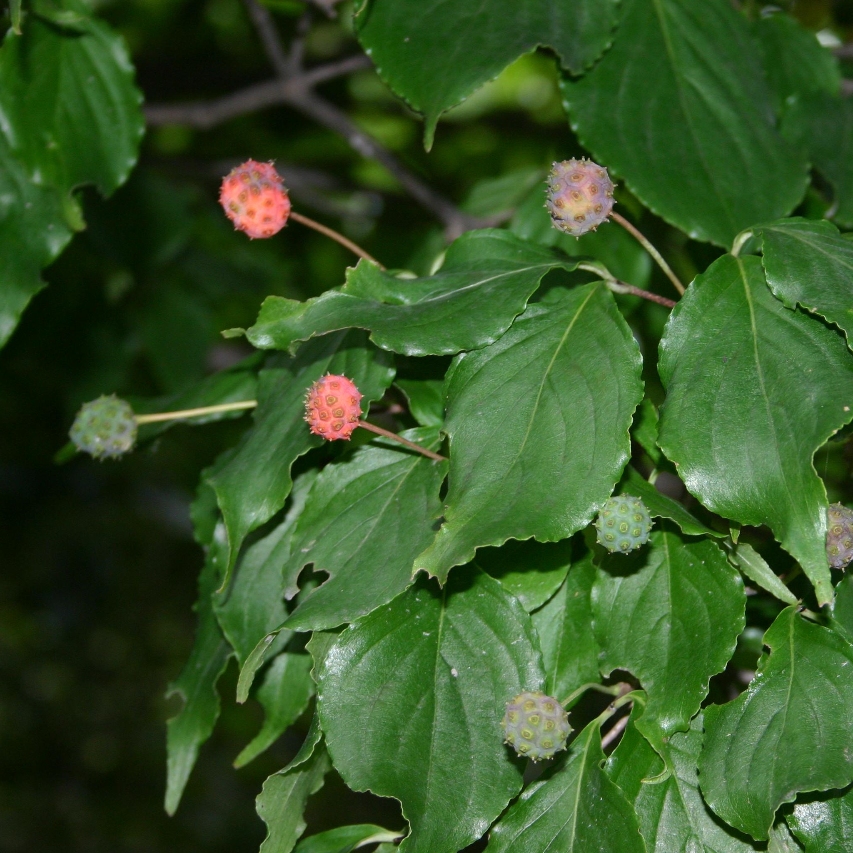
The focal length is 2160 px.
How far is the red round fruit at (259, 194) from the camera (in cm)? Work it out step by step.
Endpoints: (253, 159), (253, 239)
Physical size ≈ 2.0 cm
Size in pixels = 239 - 159 = 80 px
Distance = focal length × physical size / size in pixels = 2160 × 2.0 / 80 = 54.0 cm
